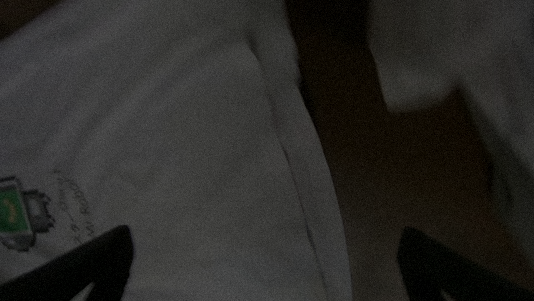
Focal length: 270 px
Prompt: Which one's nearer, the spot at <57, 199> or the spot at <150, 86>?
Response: the spot at <150, 86>

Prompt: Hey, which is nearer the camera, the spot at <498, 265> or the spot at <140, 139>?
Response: the spot at <498, 265>

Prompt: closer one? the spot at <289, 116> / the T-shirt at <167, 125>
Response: the spot at <289, 116>

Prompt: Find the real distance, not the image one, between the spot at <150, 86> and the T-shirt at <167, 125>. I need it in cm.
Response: approx. 4.5 centimeters

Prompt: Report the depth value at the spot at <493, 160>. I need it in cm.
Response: approx. 19.4 centimeters

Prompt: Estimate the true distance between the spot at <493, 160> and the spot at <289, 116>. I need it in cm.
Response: approx. 15.5 centimeters

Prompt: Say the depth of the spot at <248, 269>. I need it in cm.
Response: approx. 27.1 centimeters

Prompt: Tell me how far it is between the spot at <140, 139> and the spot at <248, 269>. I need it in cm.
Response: approx. 17.9 centimeters

